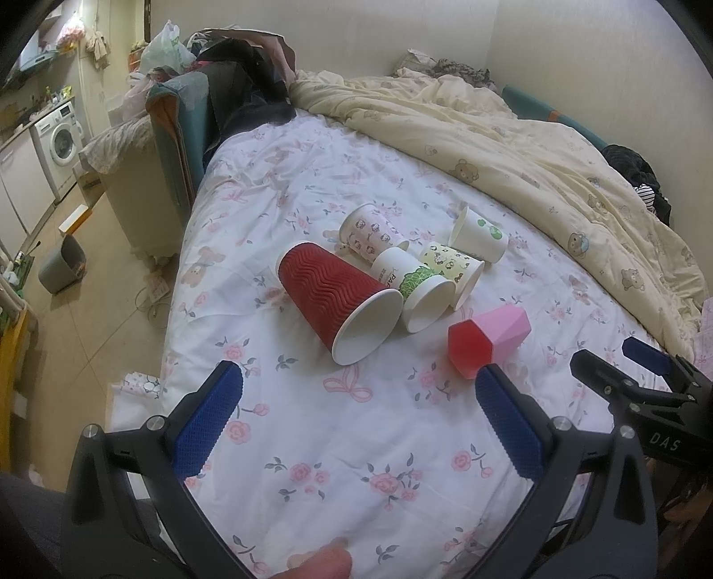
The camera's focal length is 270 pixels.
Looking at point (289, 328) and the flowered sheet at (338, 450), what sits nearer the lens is the flowered sheet at (338, 450).
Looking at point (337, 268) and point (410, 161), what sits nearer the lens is point (337, 268).
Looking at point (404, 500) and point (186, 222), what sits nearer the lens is point (404, 500).
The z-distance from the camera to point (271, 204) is 40.7 cm.
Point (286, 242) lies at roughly 35.5 cm from the camera.
